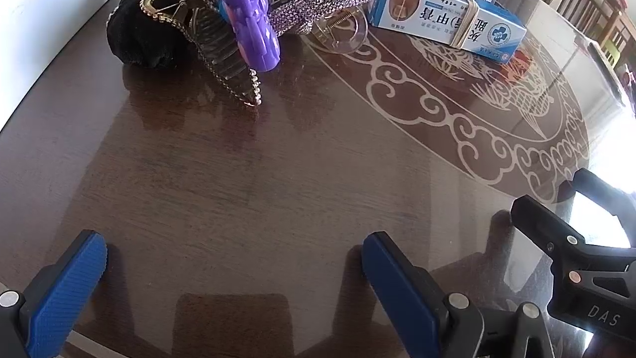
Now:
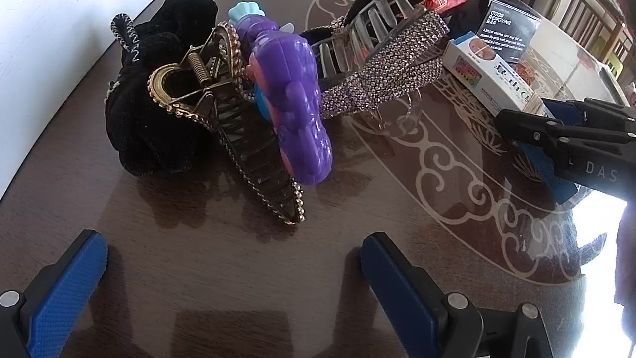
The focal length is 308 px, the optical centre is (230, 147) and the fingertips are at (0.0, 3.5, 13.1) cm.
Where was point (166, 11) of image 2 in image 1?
out of view
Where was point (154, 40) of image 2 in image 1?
out of view
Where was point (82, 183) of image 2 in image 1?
[83, 91]
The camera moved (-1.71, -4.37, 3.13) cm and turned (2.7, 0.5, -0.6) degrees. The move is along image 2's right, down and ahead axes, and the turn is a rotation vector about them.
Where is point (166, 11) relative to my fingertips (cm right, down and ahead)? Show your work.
Same point in image 1: out of view, so can't triangulate
Depth by eye: about 13.9 cm
Right of the camera: about -3.1 cm
Down from the camera: about -6.7 cm
From the fingertips = (right, down, depth) - fingertips = (-3.1, -6.7, 13.9) - (0.0, 3.5, 13.1) = (-3.1, -10.2, 0.8) cm
Is that point where the fingertips would close? no
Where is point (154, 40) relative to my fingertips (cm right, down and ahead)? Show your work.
Same point in image 1: out of view, so can't triangulate
Depth by eye: about 12.2 cm
Right of the camera: about -3.2 cm
Down from the camera: about -4.5 cm
From the fingertips = (right, down, depth) - fingertips = (-3.2, -4.5, 12.2) - (0.0, 3.5, 13.1) = (-3.2, -8.0, -0.9) cm
Is that point where the fingertips would close? no
